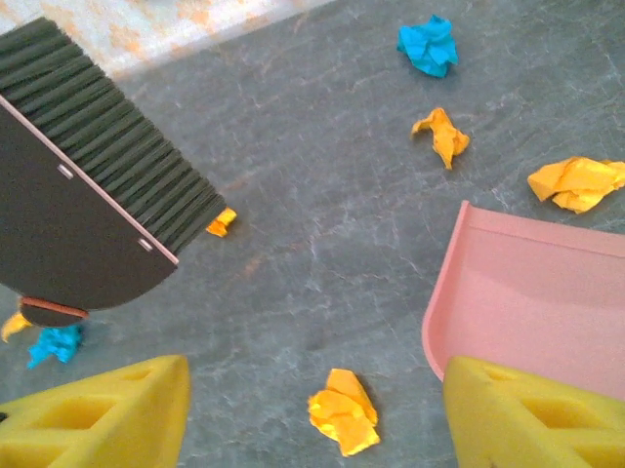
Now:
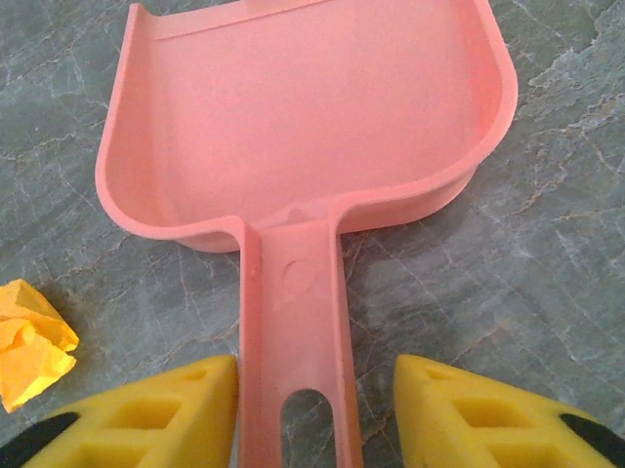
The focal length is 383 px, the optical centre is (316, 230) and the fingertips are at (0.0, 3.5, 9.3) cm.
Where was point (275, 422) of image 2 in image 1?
out of view
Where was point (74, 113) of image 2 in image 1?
[390, 262]
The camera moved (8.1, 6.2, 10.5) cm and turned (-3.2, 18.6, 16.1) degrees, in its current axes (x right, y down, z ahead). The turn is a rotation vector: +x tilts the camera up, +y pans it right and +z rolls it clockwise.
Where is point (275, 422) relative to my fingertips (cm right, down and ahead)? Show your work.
Match in image 1: out of view, so can't triangulate
Estimated depth: about 8.8 cm
Right of the camera = (x - centre x) * depth / focal length = (275 - 316) * 8.8 / 383 = -0.9 cm
Down from the camera = (y - centre y) * depth / focal length = (422 - 230) * 8.8 / 383 = 4.4 cm
Offset = (right, down, depth) - fingertips = (-0.9, 4.4, 8.8) - (0.0, 3.5, 9.3) = (-0.9, 0.9, -0.5) cm
Between the fingers? yes
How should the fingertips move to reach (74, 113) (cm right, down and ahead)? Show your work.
Match in image 1: (390, 262)
Lens distortion: small
Corrected for the turn = (390, 262) rotated by (3.2, -18.6, -16.1) degrees = (269, 236)
Parallax in x = 269 - 74 = 195 px
Pixels from centre = 269 - 316 = -47 px
Depth = (focal length * move right - pixels from centre * move ahead) / parallax = (383 * 8.1 - (-47) * 10.5) / 195 = (3102.3 - (-493.5)) / 195 = 3595.8 / 195 = 18.4 cm
Right of the camera: about -11.8 cm
Down from the camera: about -5.7 cm
Offset = (right, down, depth) - fingertips = (-11.8, -5.7, 18.4) - (0.0, 3.5, 9.3) = (-11.8, -9.2, 9.1) cm
Between the fingers? no
